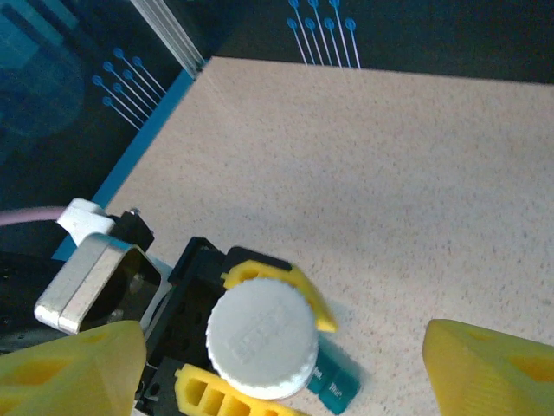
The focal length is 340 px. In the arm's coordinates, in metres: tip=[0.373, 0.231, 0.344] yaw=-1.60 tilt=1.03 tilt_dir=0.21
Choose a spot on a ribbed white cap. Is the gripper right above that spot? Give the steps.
Ribbed white cap: at (260, 338)
Going straight down, the gripper lands at: (314, 351)
Offset right in the picture: about -0.018 m
Offset up in the picture: about 0.004 m
Picture right, in the arm's axes = (cos(yaw), sin(yaw)) = (cos(-1.60), sin(-1.60)) = (-0.029, -1.000)
Picture up, in the arm's axes = (-sin(yaw), cos(yaw)) = (1.000, -0.029)
Move = offset right * picture right + offset up * picture up = -0.018 * (-0.029, -1.000) + 0.004 * (1.000, -0.029) = (0.005, 0.018) m
New position = tip + move = (0.373, 0.231) + (0.005, 0.018) = (0.378, 0.249) m
Length of the move = sqrt(0.005^2 + 0.018^2) = 0.019 m
Lined up (within 0.02 m)? 0.019 < 0.02, so yes
